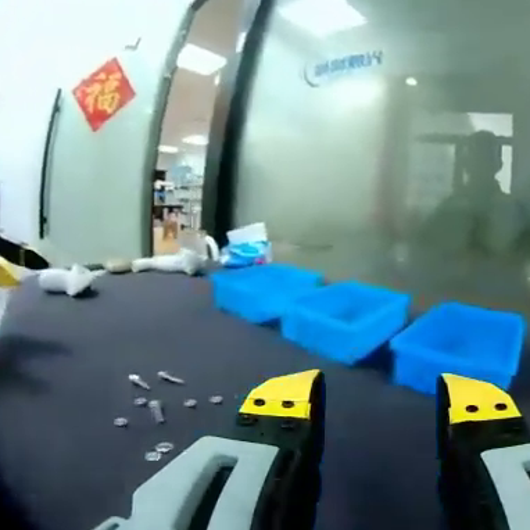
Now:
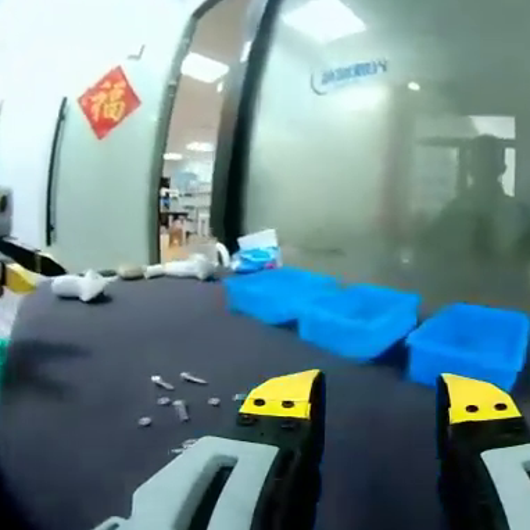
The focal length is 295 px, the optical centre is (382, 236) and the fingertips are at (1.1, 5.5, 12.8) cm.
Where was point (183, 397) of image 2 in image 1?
[159, 397]
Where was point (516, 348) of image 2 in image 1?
[511, 351]
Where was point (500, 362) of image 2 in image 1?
[494, 365]
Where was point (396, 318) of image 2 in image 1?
[383, 318]
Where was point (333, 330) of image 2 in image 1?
[318, 331]
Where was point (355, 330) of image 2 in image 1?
[341, 331]
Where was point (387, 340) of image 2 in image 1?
[373, 342]
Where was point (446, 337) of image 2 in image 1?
[435, 339]
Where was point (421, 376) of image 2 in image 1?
[407, 379]
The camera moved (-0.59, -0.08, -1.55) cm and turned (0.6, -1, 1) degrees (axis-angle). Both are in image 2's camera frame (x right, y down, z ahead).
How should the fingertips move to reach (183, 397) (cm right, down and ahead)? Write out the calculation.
Same point in image 1: (159, 397)
Lens distortion: too large to triangulate
Estimated depth ≈ 19.3 cm
Right of the camera ≈ -18.2 cm
Down from the camera ≈ 14.7 cm
Offset = (right, down, depth) − fingertips = (-18.2, 14.7, 19.3) − (1.1, 5.5, 12.8) = (-19.3, 9.2, 6.5) cm
Would closing now pinch that exact spot? no
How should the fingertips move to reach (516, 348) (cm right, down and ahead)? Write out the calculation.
Same point in image 1: (511, 351)
Lens distortion: too large to triangulate
Estimated depth ≈ 26.7 cm
Right of the camera ≈ 13.9 cm
Down from the camera ≈ 11.6 cm
Offset = (right, down, depth) − fingertips = (13.9, 11.6, 26.7) − (1.1, 5.5, 12.8) = (12.8, 6.1, 13.9) cm
Would closing now pinch that exact spot? no
